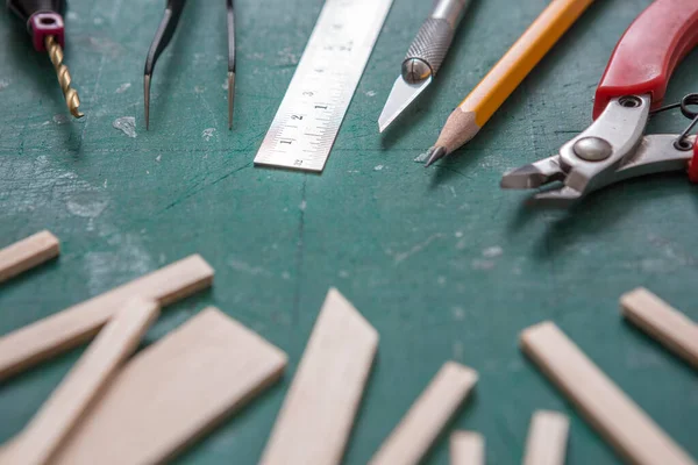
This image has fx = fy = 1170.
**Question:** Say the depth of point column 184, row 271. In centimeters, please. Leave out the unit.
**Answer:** 25.6

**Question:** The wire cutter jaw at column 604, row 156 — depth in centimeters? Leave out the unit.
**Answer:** 26.2

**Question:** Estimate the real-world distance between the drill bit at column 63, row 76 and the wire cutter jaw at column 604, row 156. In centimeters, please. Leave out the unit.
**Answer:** 13.6

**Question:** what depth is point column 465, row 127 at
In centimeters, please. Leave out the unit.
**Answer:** 27.6

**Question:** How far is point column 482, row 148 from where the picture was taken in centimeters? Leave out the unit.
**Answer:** 28.2

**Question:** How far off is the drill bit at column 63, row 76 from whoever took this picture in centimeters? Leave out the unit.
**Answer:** 29.7

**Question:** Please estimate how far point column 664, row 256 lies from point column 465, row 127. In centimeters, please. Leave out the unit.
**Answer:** 5.5

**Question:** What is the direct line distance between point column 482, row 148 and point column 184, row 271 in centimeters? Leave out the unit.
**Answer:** 7.8

